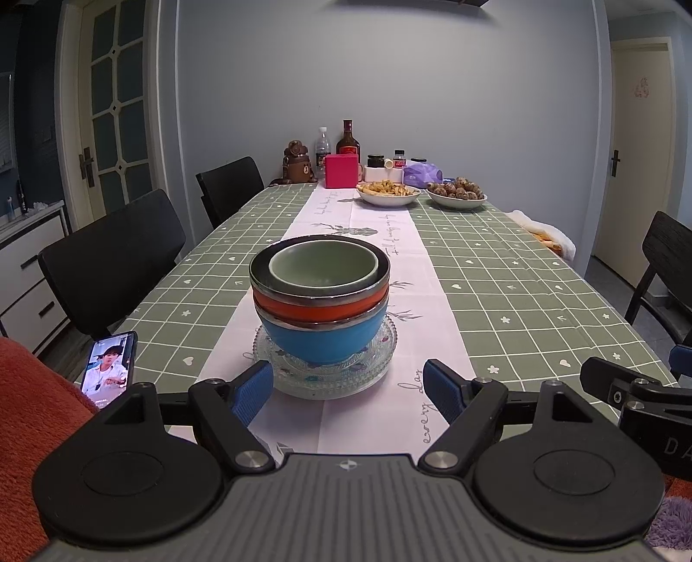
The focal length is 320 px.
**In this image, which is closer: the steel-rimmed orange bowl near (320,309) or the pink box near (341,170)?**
Looks like the steel-rimmed orange bowl.

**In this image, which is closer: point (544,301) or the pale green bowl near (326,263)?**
Looks like the pale green bowl near (326,263).

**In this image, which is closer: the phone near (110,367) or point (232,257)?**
Looks like the phone near (110,367).

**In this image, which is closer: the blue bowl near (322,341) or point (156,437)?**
Looks like point (156,437).

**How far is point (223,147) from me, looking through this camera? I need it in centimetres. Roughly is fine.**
Close to 129 cm.

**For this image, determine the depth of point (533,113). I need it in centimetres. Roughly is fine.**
Roughly 116 cm.

